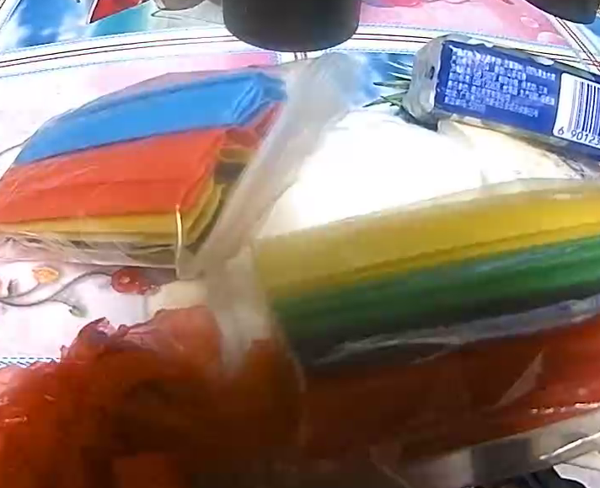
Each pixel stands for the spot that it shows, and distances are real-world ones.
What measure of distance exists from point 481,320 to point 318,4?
15.3 cm

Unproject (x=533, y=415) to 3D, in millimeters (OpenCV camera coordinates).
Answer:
(35, 25, 68)

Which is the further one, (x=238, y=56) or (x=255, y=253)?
(x=238, y=56)

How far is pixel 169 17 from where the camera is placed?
0.691 ft

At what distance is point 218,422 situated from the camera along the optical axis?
7.5cm

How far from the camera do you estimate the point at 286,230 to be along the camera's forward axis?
0.093 metres

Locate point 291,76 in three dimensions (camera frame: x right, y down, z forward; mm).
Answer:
(-1, -39, 116)

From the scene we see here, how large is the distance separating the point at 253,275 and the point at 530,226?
0.045m

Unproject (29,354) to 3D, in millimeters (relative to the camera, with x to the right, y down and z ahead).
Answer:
(-69, 28, 118)

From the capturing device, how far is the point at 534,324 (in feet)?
0.219

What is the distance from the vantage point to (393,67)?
196mm

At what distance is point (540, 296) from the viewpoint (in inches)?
2.69

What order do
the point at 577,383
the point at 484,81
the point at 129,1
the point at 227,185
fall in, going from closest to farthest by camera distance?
1. the point at 577,383
2. the point at 227,185
3. the point at 484,81
4. the point at 129,1

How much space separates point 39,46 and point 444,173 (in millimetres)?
186

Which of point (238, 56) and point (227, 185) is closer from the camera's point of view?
point (227, 185)

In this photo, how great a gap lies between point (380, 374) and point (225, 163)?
49 millimetres

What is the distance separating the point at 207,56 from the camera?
193 millimetres

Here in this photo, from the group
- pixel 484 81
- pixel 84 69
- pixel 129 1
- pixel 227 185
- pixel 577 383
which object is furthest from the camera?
pixel 129 1

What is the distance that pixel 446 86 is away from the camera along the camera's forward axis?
12.8cm

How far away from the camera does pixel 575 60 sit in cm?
21.9

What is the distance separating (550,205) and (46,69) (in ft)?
0.631

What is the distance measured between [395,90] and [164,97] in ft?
0.334

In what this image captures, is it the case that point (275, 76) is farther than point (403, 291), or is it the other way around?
point (275, 76)
